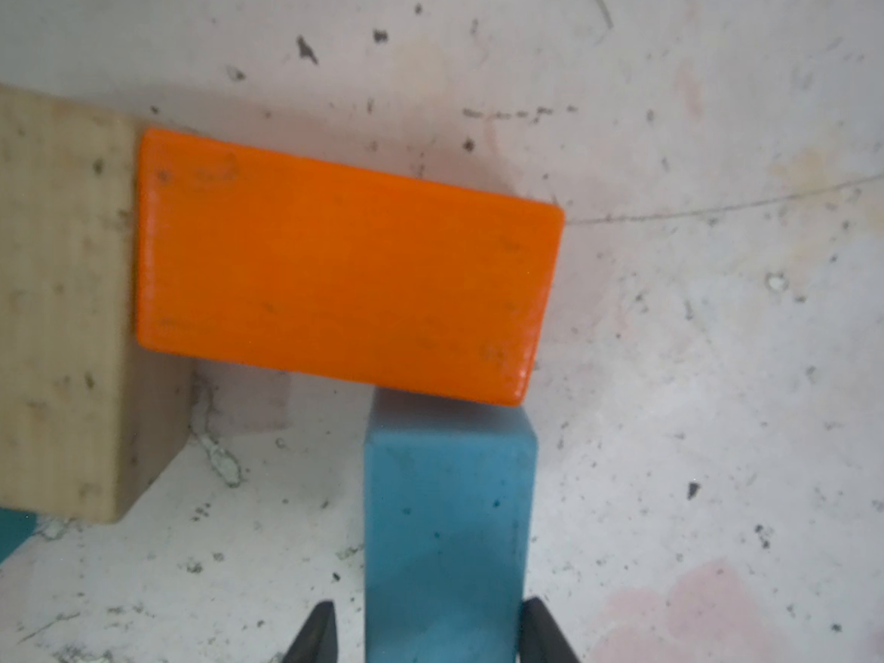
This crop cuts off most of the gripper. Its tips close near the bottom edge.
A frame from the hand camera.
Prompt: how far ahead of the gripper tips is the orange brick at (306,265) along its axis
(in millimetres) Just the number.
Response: 7

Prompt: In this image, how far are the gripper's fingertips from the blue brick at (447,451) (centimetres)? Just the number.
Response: 3.7

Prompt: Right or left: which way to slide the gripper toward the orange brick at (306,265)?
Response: left

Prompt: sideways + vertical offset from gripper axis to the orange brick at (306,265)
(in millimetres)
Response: left 18 and up 65

